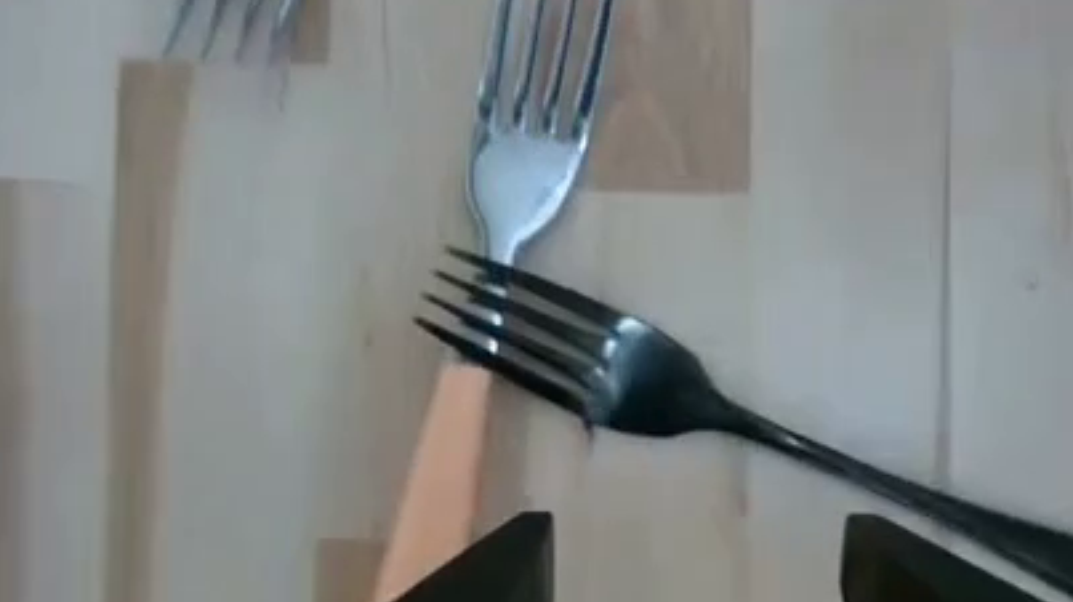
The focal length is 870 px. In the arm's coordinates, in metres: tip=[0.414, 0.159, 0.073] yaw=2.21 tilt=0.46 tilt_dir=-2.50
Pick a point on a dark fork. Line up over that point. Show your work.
Dark fork: pixel (808, 454)
Where the gripper would land: (672, 526)
Gap right in the image ≈ 0.029 m
Gap up in the image ≈ 0.015 m
Image right, in the arm's axes = (cos(yaw), sin(yaw)) = (cos(2.21), sin(2.21)) = (-0.597, 0.803)
Image up, in the arm's axes = (-sin(yaw), cos(yaw)) = (-0.803, -0.597)
Move = gap right × image right + gap up × image up = 0.029 × (-0.597, 0.803) + 0.015 × (-0.803, -0.597) = (-0.029, 0.014) m
Goal = tip + move = (0.414, 0.159) + (-0.029, 0.014) = (0.385, 0.173) m
Length of the move = √((-0.029)² + 0.014²) = 0.032 m
Already lined up (within 0.02 m)? 0.032 ≥ 0.02, so no
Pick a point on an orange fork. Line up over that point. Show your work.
Orange fork: pixel (443, 467)
Where the gripper would land: (672, 526)
Gap right in the image ≈ -0.047 m
Gap up in the image ≈ 0.012 m
Image right, in the arm's axes = (cos(yaw), sin(yaw)) = (cos(2.21), sin(2.21)) = (-0.597, 0.803)
Image up, in the arm's axes = (-sin(yaw), cos(yaw)) = (-0.803, -0.597)
Move = gap right × image right + gap up × image up = -0.047 × (-0.597, 0.803) + 0.012 × (-0.803, -0.597) = (0.018, -0.045) m
Goal = tip + move = (0.414, 0.159) + (0.018, -0.045) = (0.432, 0.114) m
Length of the move = √(0.018² + (-0.045)²) = 0.048 m
Already lined up (within 0.02 m)? 0.048 ≥ 0.02, so no
